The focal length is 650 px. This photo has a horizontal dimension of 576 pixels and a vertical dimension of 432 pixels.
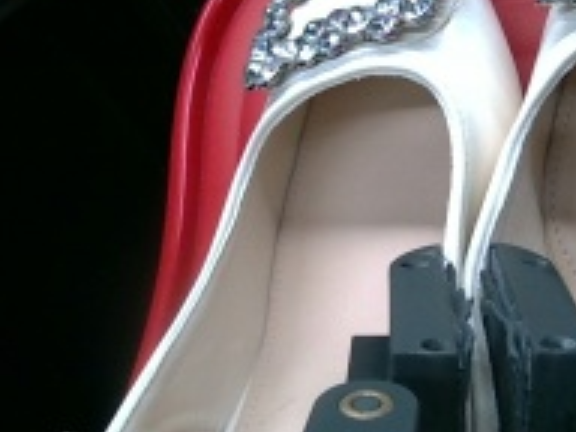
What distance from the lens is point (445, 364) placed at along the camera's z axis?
2.98 inches

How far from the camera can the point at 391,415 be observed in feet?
0.220

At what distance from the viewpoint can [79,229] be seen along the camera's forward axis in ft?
4.170

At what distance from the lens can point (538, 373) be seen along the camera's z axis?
7.1 cm

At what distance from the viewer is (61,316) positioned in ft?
4.111

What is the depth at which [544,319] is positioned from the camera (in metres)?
0.078

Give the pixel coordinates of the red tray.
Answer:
[214, 160]

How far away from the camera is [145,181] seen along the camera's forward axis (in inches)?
53.28
